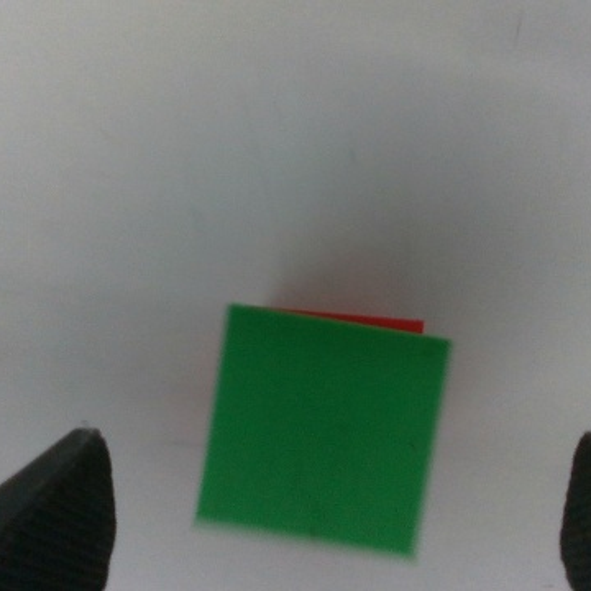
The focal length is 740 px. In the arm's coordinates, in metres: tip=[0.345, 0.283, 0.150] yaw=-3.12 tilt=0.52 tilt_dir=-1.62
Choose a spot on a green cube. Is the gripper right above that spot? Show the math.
Green cube: pixel (324, 429)
Going straight down, the gripper lands at: (314, 481)
Error right in the image: about 0.002 m
Error up in the image: about 0.011 m
Image right, in the arm's axes = (cos(yaw), sin(yaw)) = (cos(-3.12), sin(-3.12)) = (-1.000, -0.022)
Image up, in the arm's axes = (-sin(yaw), cos(yaw)) = (0.022, -1.000)
Move = error right * image right + error up * image up = 0.002 * (-1.000, -0.022) + 0.011 * (0.022, -1.000) = (-0.002, -0.011) m
Target = tip + move = (0.345, 0.283) + (-0.002, -0.011) = (0.343, 0.272) m
Distance to move = sqrt((-0.002)^2 + (-0.011)^2) = 0.011 m
Lined up (within 0.02 m)? 0.011 < 0.02, so yes
